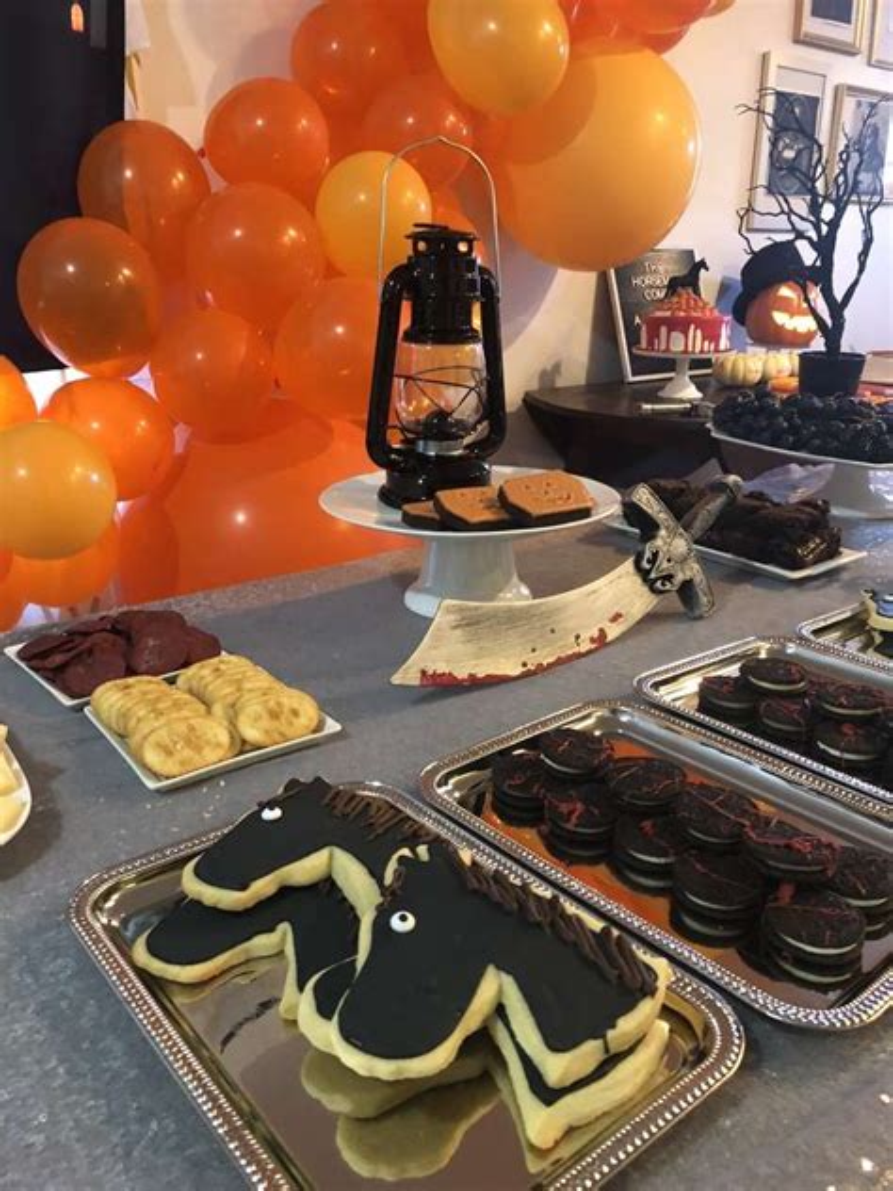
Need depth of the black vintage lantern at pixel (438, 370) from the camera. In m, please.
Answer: The black vintage lantern at pixel (438, 370) lies at roughly 1.40 meters from the camera.
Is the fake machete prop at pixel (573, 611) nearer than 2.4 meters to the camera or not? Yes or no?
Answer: Yes
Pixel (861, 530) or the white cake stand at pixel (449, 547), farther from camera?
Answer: Comparing the white cake stand at pixel (449, 547) and pixel (861, 530), the more distant object is pixel (861, 530).
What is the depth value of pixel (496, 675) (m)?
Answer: From the lens, pixel (496, 675) is about 1.26 meters away.
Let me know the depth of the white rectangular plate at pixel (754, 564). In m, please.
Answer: Measured from the camera, the white rectangular plate at pixel (754, 564) is 1.52 meters away.
